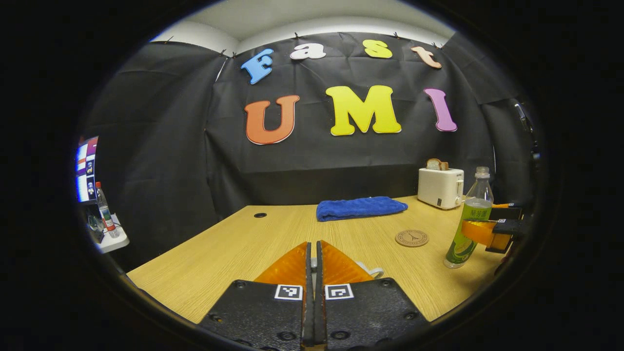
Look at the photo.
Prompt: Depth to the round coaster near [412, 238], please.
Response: 29.0 cm.

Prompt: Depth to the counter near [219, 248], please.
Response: 30.6 cm.

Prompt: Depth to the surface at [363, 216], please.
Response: 49.6 cm.

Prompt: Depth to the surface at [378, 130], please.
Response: 62.2 cm.

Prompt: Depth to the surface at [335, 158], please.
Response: 66.3 cm.

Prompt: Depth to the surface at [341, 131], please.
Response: 65.5 cm.

